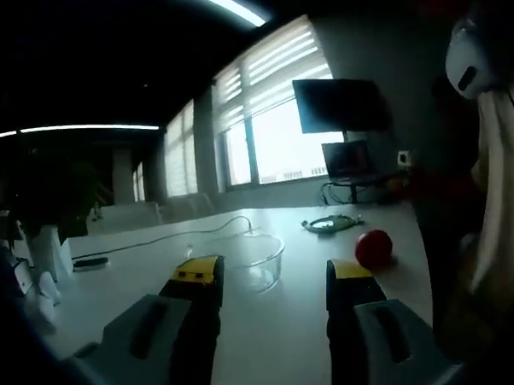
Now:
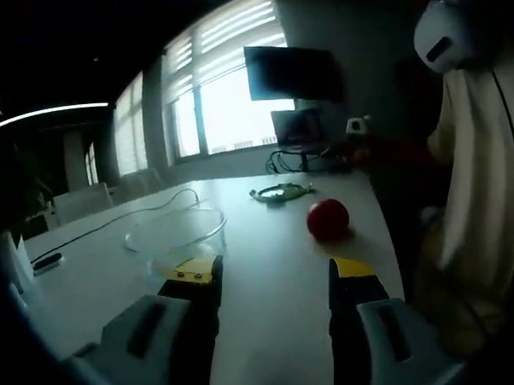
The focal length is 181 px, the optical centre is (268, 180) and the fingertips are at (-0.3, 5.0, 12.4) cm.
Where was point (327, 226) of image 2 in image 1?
[372, 255]
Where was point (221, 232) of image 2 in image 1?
[278, 259]
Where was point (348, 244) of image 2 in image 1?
[390, 272]
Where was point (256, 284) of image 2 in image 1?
[297, 305]
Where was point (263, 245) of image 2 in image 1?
[312, 272]
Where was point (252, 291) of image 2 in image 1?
[291, 311]
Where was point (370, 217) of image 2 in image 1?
[413, 246]
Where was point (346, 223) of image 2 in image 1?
[389, 251]
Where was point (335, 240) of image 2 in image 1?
[378, 268]
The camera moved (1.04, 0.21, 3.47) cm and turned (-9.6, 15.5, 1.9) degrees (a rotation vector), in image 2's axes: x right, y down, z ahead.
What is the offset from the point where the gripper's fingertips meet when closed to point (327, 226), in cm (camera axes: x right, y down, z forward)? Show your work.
Match in image 1: (372, 255)
Lens distortion: too large to triangulate
Estimated depth ≈ 25.0 cm
Right of the camera ≈ 8.6 cm
Down from the camera ≈ 6.8 cm
From the fingertips = (right, down, depth) - fingertips = (8.6, 6.8, 25.0) - (-0.3, 5.0, 12.4) = (8.9, 1.8, 12.6) cm
If I closed now, would that point be between the fingertips? no
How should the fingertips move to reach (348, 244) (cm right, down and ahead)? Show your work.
Match in image 1: (390, 272)
Lens distortion: too large to triangulate
Estimated depth ≈ 23.2 cm
Right of the camera ≈ 11.6 cm
Down from the camera ≈ 9.3 cm
From the fingertips = (right, down, depth) - fingertips = (11.6, 9.3, 23.2) - (-0.3, 5.0, 12.4) = (11.9, 4.3, 10.8) cm
If I closed now, would that point be between the fingertips? no
